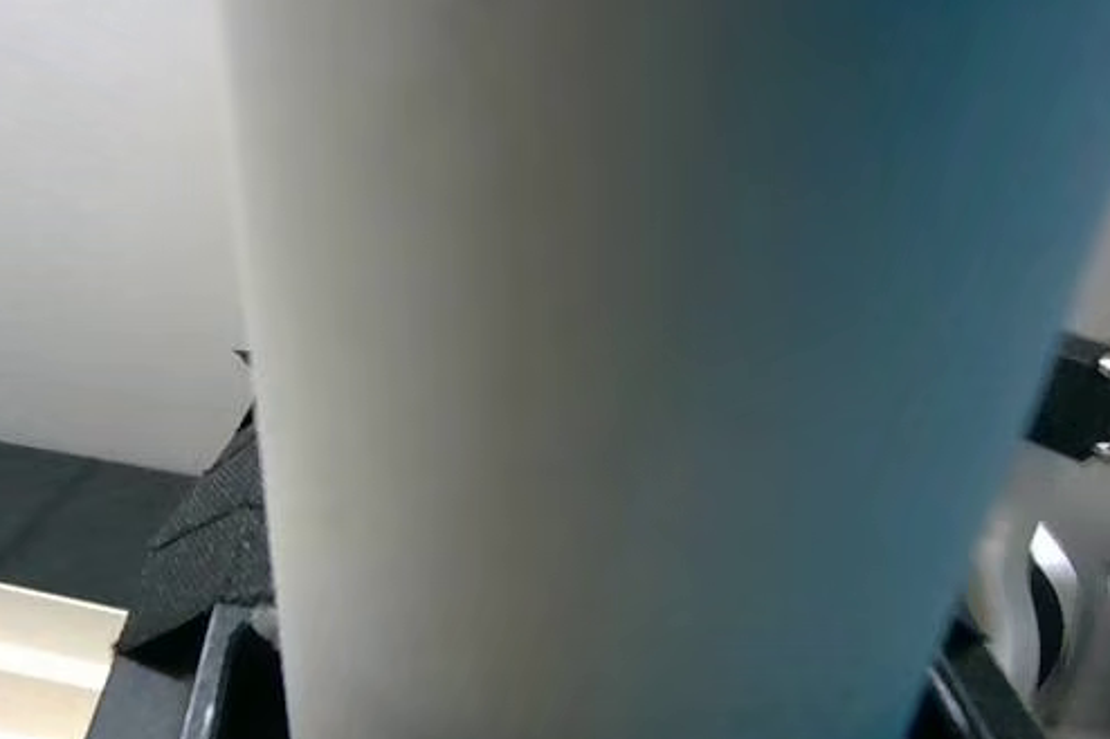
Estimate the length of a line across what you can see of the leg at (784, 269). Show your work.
Physical size ≈ 4.9 cm
Edges: (243, 269), (1081, 269)
Size in pixels = 1081 - 243 = 838 px
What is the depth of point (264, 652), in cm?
6.9
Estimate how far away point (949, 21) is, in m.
0.041
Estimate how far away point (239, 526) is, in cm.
7.4
